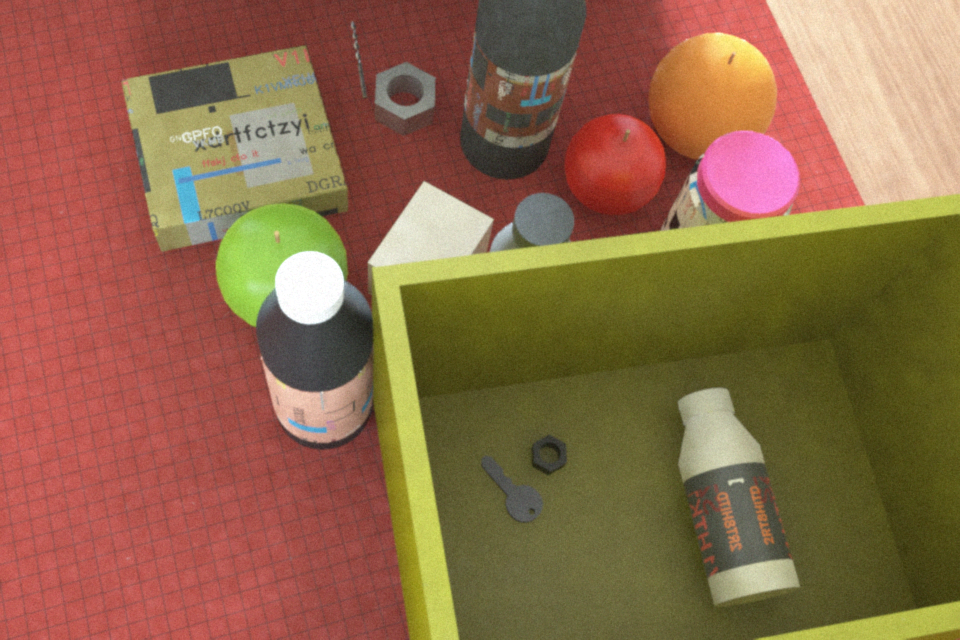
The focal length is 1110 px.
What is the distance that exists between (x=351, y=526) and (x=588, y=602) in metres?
0.140

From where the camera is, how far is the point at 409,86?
2.417ft

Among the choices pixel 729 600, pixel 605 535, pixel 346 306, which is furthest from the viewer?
pixel 605 535

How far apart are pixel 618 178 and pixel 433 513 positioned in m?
0.288

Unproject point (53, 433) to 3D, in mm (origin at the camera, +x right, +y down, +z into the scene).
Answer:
(-244, 65, 633)

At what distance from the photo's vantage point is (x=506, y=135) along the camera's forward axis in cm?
67.6

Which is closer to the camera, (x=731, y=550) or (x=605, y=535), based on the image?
(x=731, y=550)

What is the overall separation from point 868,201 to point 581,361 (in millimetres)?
1330

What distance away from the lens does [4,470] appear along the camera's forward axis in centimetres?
62.2

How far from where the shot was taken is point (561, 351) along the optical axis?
0.627 m

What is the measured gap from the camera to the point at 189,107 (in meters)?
0.689

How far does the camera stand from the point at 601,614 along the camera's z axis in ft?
2.030

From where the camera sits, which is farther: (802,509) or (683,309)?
(802,509)

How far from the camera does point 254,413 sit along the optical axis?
648 mm

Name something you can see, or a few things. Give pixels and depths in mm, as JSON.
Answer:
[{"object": "box", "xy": [232, 144], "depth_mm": 682}, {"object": "bottle", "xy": [732, 504], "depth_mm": 603}]

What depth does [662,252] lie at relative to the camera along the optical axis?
1.714 ft

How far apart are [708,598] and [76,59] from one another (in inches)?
20.69

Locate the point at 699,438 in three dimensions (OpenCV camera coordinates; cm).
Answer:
(12.4, 6.7, 62.4)
